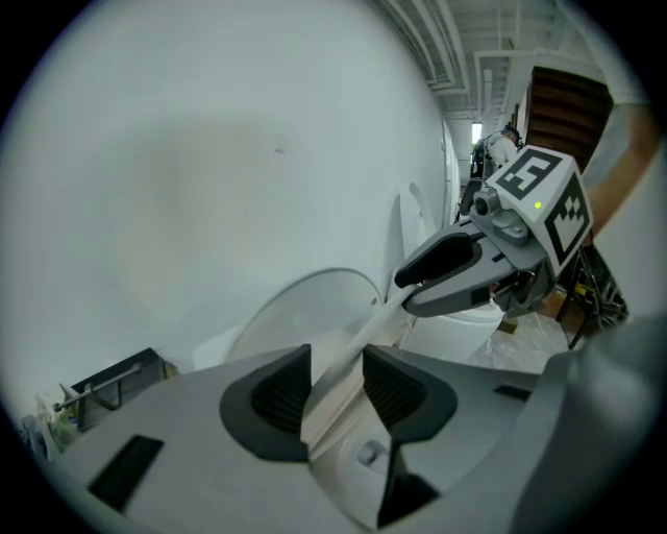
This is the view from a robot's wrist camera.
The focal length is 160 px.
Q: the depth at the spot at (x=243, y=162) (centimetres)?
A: about 27.5cm
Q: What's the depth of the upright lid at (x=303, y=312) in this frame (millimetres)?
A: about 186mm
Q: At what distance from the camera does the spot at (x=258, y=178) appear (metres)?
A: about 0.309m
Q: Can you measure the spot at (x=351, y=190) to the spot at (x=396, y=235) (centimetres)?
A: about 48.2cm
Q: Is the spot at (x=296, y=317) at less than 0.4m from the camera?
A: yep
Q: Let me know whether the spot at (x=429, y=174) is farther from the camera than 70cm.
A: yep
